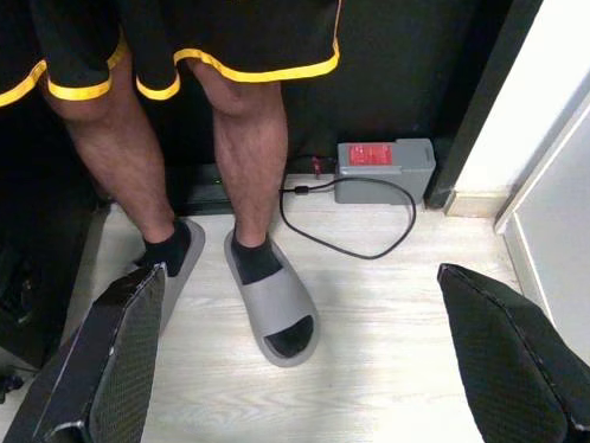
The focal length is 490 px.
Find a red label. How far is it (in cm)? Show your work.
Pixel: (363, 154)
Edges: (348, 154), (391, 154)
Size in the image = 391 - 348 = 43 px
True size ≈ 7.5 cm
Distance = focal length * true size / size in the image = 490 * 7.5 / 43 = 85.5 cm
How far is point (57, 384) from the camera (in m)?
0.073
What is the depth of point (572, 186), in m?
0.712
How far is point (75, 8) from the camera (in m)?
0.378
